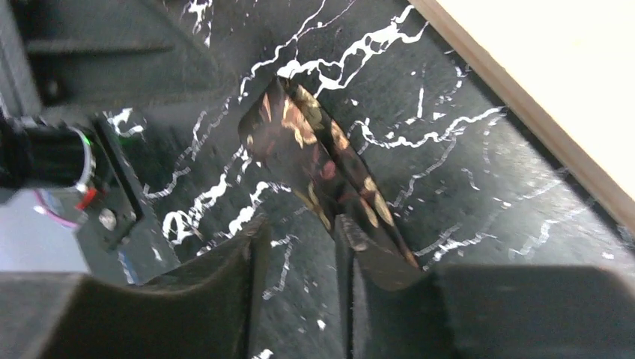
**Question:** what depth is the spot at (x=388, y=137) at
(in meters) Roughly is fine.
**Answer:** Looks like 0.20 meters.

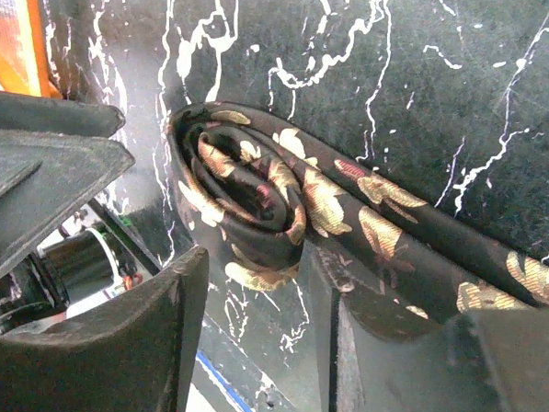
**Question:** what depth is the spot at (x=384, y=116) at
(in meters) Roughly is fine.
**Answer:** Looks like 0.14 meters.

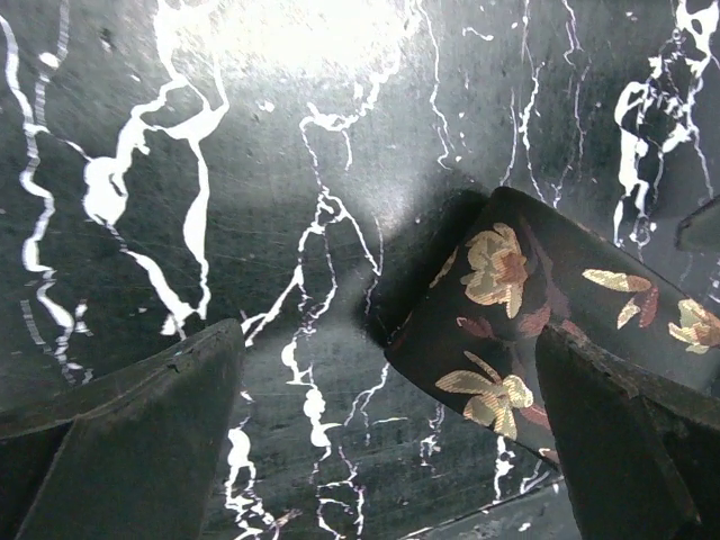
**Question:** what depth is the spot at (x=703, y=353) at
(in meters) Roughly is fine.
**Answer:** Looks like 0.15 meters.

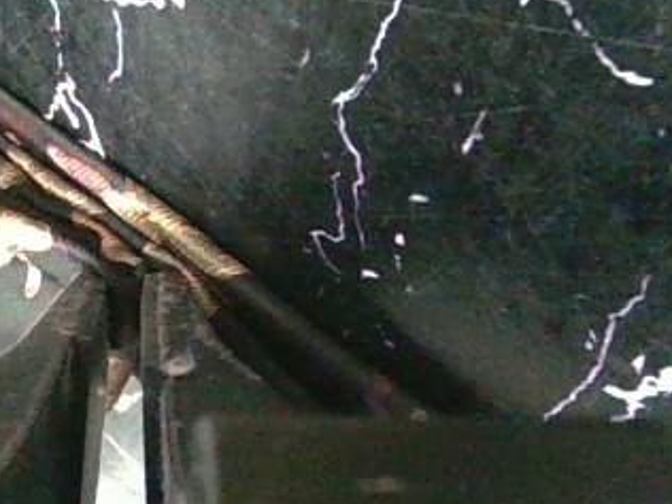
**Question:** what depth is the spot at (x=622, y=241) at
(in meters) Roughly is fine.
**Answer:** Looks like 0.09 meters.

